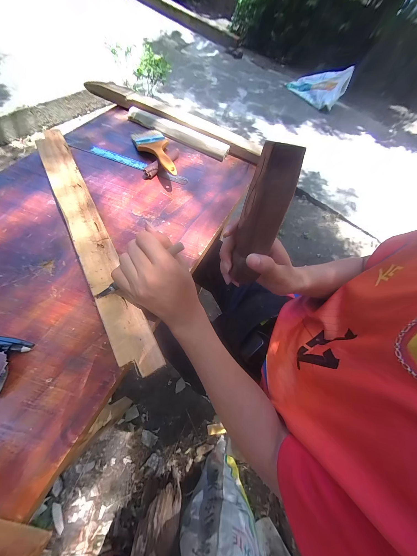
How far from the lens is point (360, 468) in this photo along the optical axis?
0.171 metres

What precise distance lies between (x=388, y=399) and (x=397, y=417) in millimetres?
14

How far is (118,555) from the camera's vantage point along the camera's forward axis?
743mm

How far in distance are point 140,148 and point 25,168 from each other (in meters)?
0.218

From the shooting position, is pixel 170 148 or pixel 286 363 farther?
pixel 170 148

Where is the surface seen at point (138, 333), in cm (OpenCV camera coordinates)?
(-8.7, 6.8, 24.0)

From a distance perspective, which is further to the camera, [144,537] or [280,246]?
[144,537]

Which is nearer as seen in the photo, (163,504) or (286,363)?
(286,363)

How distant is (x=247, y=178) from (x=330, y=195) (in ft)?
6.997

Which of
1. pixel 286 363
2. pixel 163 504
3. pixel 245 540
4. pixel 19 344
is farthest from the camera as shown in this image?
pixel 163 504

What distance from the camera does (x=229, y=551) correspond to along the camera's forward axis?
0.499 m

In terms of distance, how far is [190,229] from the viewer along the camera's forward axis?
1.182 feet

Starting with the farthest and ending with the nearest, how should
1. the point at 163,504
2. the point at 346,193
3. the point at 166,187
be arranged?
1. the point at 346,193
2. the point at 163,504
3. the point at 166,187

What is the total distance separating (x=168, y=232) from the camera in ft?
1.144

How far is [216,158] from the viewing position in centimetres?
45.8

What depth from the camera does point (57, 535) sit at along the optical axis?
2.495 feet

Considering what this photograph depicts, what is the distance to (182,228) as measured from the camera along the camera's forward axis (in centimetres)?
35.9

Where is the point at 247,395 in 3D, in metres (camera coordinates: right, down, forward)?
(0.056, 0.169, 0.278)

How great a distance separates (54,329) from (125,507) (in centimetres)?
106.3

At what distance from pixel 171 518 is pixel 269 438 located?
761 millimetres

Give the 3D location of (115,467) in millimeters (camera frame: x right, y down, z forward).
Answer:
(-415, 848, 870)

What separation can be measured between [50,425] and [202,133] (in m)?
0.589

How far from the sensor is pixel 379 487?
15.4 cm
